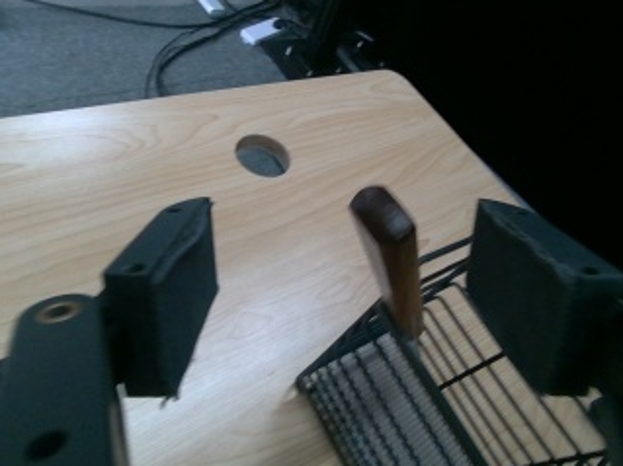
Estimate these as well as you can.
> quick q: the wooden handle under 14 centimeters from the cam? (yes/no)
Yes.
